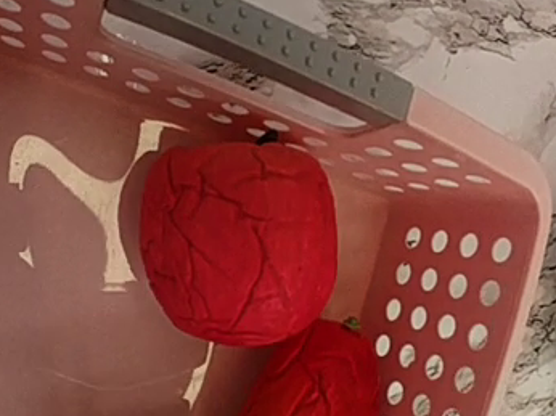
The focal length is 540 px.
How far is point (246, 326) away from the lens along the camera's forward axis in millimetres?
152

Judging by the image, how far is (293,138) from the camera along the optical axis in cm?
17.9

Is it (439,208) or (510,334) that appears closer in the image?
(510,334)

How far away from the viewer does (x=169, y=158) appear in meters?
0.159

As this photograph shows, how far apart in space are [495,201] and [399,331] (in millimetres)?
63

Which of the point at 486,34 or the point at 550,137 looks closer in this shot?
the point at 486,34

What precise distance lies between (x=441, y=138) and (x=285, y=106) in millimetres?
47

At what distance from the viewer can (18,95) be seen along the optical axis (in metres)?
0.173

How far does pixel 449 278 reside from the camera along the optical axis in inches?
7.35

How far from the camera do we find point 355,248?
0.224 meters

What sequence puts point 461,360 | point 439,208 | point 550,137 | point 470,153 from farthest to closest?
point 550,137, point 439,208, point 461,360, point 470,153

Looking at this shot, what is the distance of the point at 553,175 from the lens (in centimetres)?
28.0

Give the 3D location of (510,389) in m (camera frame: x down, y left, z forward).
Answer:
(0.102, -0.129, 0.272)

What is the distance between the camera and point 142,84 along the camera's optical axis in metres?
0.165

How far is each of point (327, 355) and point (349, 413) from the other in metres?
0.022

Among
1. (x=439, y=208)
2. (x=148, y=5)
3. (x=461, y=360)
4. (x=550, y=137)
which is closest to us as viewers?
(x=148, y=5)

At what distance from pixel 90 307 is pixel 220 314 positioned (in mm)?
62

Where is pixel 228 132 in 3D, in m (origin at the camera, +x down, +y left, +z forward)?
(-0.027, 0.018, 0.192)

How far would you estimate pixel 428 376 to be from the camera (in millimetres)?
181

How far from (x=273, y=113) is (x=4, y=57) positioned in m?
0.098

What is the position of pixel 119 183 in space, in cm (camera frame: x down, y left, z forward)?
(-0.8, 5.6, 18.8)

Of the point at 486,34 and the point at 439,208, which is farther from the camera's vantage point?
the point at 486,34

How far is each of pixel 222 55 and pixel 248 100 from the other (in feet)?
0.100
